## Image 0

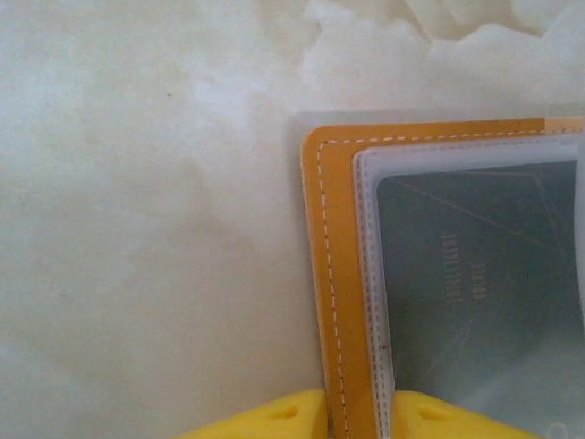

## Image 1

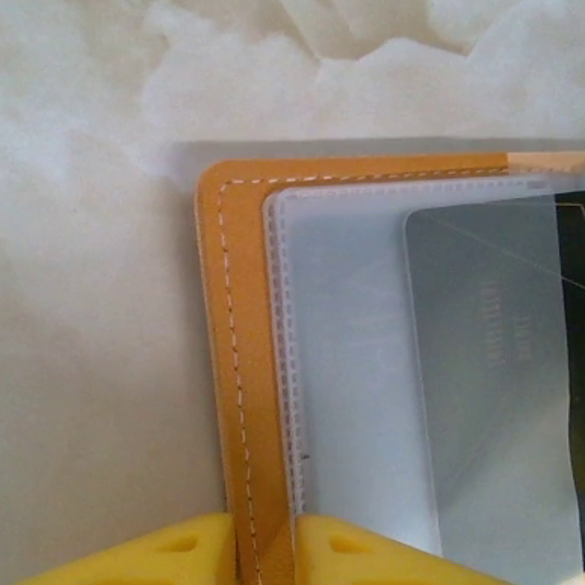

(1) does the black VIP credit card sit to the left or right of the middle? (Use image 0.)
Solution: Right
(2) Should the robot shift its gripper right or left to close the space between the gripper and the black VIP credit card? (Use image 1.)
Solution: Right
